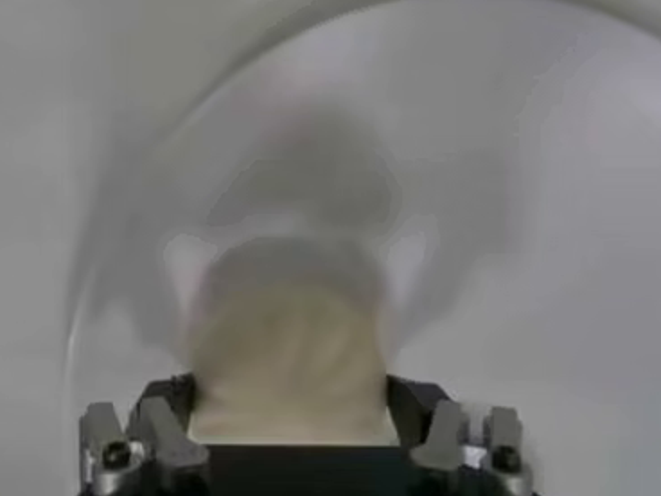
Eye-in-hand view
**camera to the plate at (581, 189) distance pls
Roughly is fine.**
257 mm.

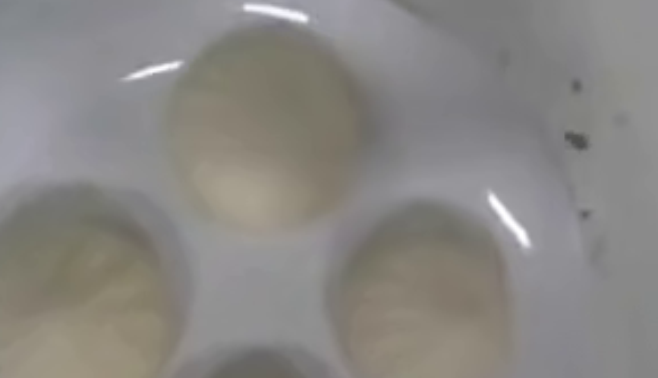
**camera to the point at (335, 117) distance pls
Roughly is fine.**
332 mm.

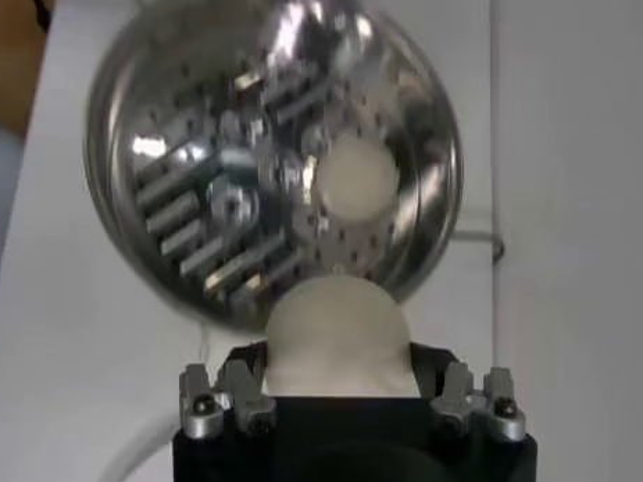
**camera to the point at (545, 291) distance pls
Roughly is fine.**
530 mm.

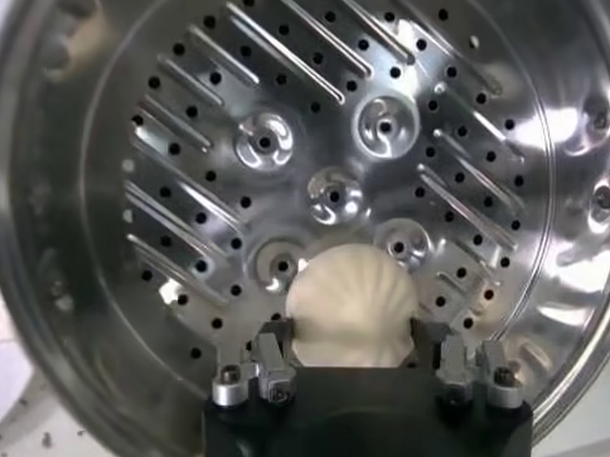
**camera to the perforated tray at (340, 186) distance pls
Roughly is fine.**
249 mm.

